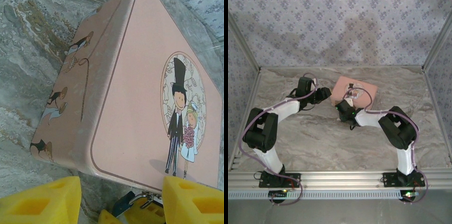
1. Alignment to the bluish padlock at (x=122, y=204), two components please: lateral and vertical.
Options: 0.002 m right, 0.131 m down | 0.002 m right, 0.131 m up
0.002 m right, 0.131 m down
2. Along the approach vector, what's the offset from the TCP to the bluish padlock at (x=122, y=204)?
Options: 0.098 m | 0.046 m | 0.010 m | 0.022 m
0.098 m
